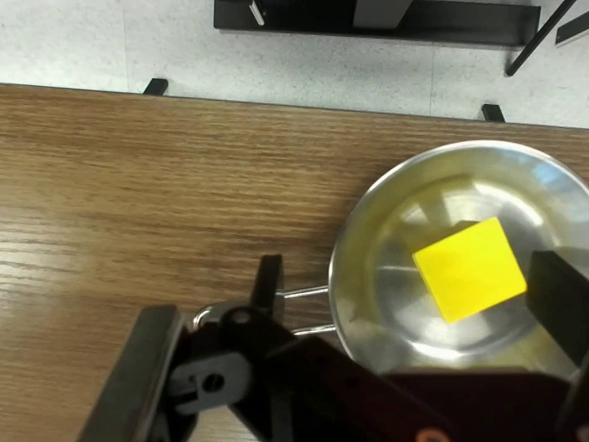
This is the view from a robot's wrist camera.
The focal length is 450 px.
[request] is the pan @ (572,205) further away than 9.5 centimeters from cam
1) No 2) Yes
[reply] 2
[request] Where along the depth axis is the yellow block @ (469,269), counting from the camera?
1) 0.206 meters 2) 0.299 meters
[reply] 1
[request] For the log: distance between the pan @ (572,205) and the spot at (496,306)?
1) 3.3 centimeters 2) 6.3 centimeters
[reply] 2
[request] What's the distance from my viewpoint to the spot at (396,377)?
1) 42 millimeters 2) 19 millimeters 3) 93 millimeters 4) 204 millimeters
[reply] 3
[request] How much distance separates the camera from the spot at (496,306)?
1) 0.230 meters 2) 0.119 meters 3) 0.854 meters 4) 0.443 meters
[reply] 1
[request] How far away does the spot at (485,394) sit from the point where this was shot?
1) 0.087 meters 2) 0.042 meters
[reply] 1
